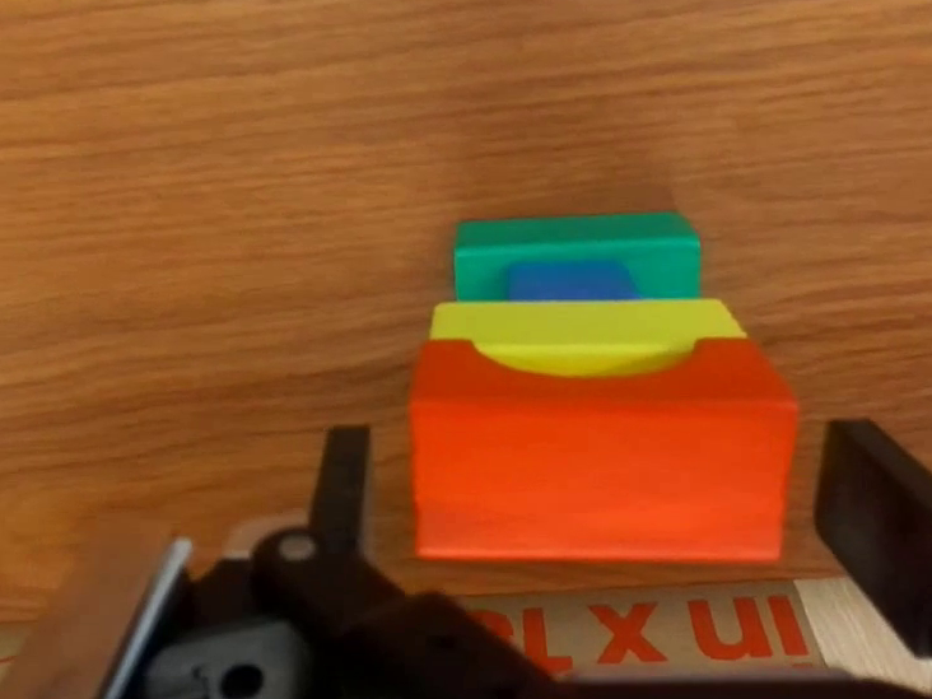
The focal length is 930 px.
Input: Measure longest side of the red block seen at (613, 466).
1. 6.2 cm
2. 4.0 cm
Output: 1.
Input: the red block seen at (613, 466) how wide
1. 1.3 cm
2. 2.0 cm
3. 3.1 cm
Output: 3.
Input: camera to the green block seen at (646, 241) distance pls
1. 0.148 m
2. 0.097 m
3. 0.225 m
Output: 3.
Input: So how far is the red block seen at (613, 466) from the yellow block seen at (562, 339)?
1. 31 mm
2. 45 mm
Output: 1.
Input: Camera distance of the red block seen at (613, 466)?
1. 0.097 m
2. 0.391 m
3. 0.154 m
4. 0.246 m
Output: 3.
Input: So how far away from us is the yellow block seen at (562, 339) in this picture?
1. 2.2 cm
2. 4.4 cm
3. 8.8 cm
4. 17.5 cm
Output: 4.
